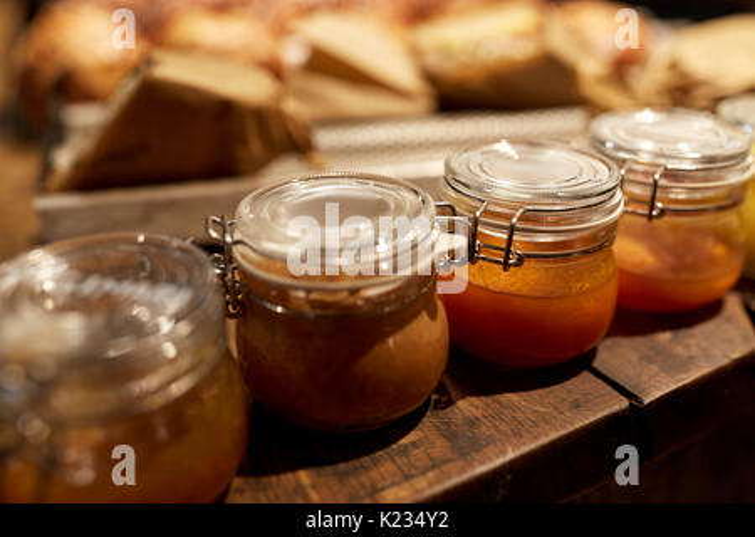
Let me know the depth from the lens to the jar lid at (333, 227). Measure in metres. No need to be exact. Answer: 0.42m.
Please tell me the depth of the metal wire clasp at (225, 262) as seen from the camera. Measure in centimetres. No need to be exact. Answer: 45cm.
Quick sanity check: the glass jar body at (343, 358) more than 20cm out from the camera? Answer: Yes.
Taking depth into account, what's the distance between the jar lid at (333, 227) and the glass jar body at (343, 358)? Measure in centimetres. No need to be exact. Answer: 6cm.
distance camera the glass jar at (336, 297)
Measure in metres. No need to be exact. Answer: 0.42m.
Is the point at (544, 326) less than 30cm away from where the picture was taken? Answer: No.
